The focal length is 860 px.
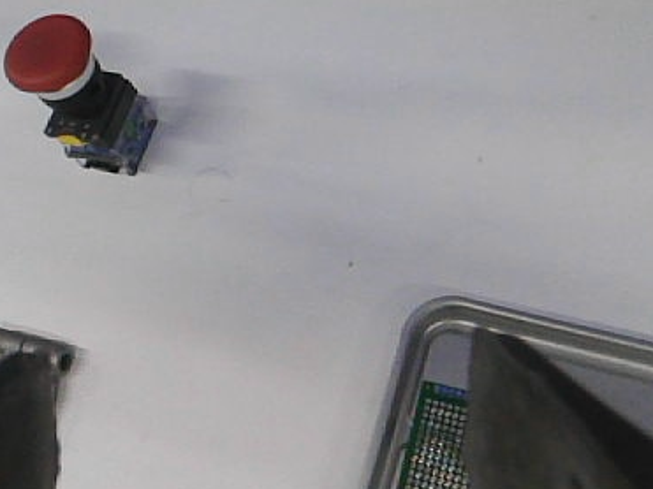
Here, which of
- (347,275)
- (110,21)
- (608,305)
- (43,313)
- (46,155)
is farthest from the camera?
(110,21)

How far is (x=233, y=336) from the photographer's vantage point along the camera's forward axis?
33.8 cm

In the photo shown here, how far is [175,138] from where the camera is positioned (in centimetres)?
38.4

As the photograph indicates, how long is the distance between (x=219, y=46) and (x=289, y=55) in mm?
37

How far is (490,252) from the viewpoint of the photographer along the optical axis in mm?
328

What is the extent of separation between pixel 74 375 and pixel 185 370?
0.157ft

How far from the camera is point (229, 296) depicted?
0.345 meters

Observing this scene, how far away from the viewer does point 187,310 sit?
347mm

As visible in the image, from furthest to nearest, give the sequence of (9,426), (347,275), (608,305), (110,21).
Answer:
(110,21)
(347,275)
(608,305)
(9,426)

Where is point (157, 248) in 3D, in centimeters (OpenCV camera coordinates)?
(-7.2, 0.2, 36.2)

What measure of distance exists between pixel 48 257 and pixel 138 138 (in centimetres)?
6.6

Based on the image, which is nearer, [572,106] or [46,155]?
[572,106]

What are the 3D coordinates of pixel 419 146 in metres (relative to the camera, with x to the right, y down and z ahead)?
(0.038, -0.040, 0.354)

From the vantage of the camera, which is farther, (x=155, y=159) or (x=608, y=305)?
(x=155, y=159)

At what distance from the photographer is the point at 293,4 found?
400 millimetres

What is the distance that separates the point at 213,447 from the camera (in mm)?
322

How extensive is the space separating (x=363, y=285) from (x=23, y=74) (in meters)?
0.155

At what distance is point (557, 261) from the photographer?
1.054ft

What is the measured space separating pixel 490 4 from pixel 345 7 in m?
0.064

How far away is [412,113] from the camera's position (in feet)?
1.183

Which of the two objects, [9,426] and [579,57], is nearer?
[9,426]

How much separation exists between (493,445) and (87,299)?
0.910 ft

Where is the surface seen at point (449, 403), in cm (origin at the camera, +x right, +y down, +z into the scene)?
(4.2, 5.4, 30.6)
